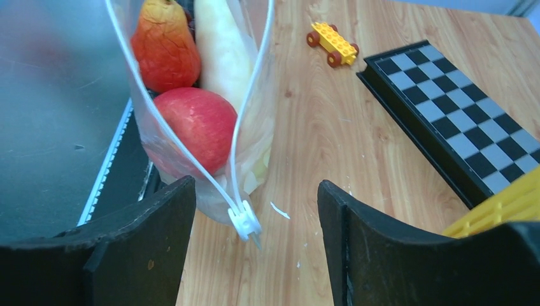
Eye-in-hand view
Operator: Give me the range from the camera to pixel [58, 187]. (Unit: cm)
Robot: approx. 35.2 cm
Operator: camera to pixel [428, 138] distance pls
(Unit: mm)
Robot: approx. 418 mm
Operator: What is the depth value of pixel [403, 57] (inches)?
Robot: approx. 19.5 in
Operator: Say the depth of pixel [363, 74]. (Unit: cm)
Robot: approx. 50.6 cm
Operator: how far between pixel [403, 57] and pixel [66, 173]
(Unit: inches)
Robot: approx. 22.5 in
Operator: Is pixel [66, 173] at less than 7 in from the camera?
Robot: no
